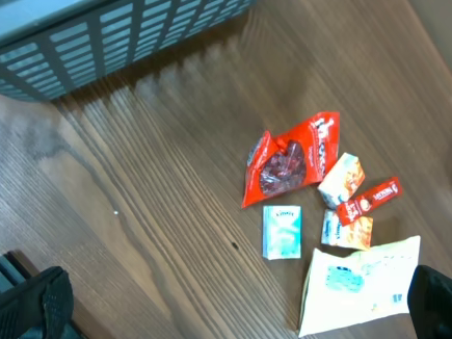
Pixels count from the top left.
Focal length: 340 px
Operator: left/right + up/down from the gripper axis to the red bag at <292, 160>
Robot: 7.0 cm right, then 12.4 cm down
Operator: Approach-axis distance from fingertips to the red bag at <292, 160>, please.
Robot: ~34.4 cm
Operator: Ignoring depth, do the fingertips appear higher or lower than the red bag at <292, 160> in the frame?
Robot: lower
